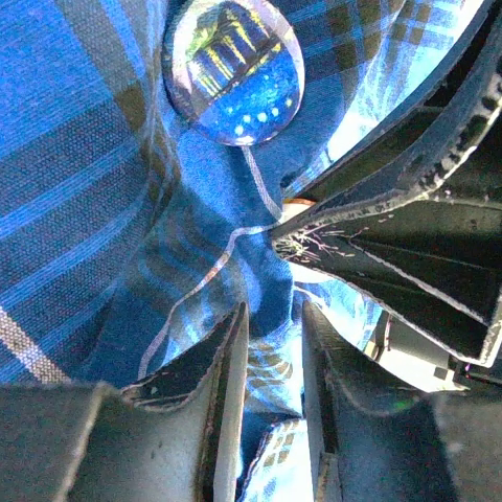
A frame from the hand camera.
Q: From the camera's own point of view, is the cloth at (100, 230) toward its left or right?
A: left
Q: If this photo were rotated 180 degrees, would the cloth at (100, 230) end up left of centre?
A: no
